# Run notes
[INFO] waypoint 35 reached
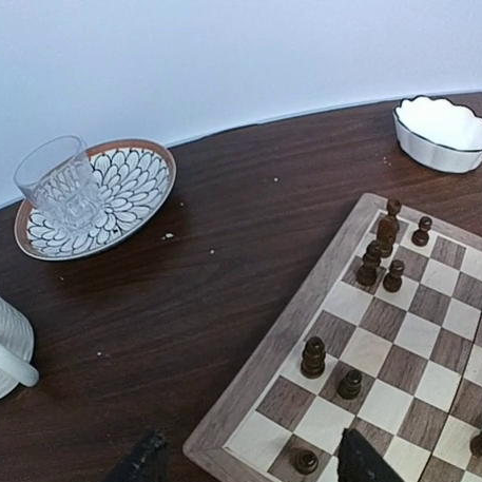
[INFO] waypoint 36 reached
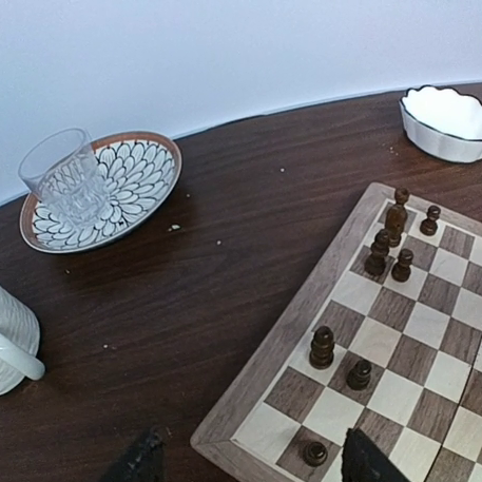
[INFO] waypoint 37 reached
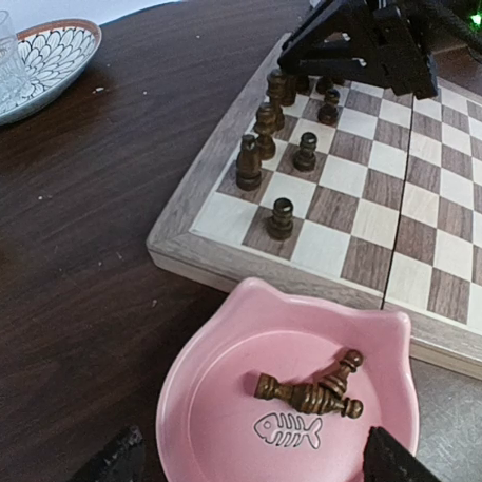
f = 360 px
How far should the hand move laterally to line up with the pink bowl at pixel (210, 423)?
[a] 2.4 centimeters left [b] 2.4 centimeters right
[a]
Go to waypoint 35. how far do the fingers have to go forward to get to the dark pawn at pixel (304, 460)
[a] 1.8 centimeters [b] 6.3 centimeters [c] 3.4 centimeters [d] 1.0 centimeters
[b]
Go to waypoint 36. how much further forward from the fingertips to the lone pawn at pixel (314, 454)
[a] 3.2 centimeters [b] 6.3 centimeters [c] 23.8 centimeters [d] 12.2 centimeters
[b]
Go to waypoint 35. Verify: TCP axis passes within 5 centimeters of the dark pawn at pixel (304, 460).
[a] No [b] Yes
[a]
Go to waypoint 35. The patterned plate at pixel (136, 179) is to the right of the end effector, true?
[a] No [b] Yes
[a]
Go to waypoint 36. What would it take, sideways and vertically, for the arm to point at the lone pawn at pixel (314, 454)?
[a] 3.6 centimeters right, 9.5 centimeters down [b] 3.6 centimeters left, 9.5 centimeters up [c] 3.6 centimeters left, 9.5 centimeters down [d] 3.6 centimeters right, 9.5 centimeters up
[a]
